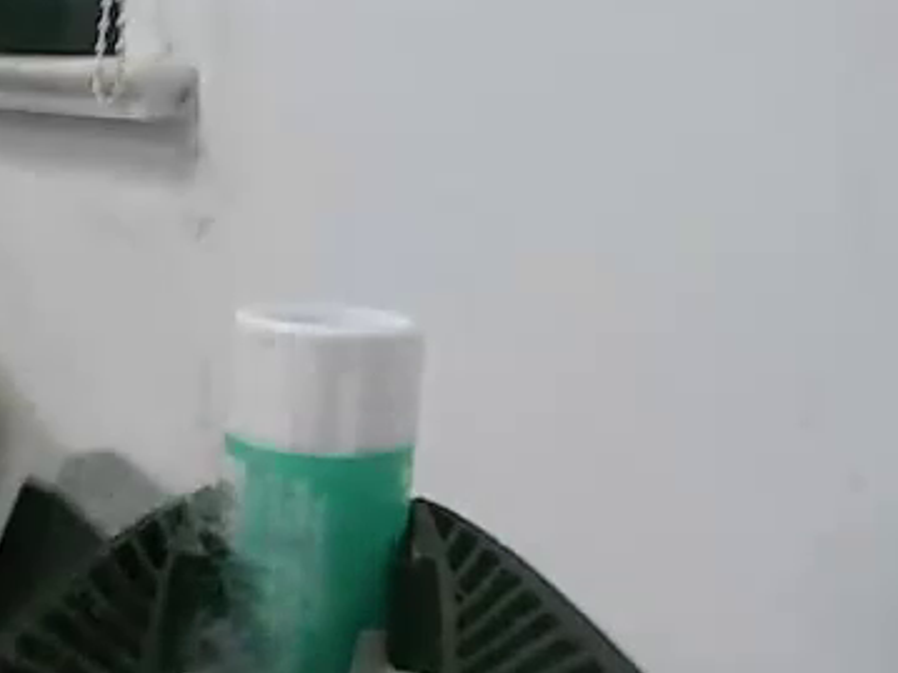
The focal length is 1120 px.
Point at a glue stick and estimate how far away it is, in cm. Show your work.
Location: (323, 374)
Endpoints: (234, 595), (386, 607)
Size in pixels = sqrt((386 - 234)^2 + (607 - 595)^2) = 152 px
Real size ≈ 1.7 cm
Distance = focal length * real size / size in pixels = 1120 * 1.7 / 152 = 12.5 cm
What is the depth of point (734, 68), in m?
0.421
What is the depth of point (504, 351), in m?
0.506
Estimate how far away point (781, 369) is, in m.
0.425
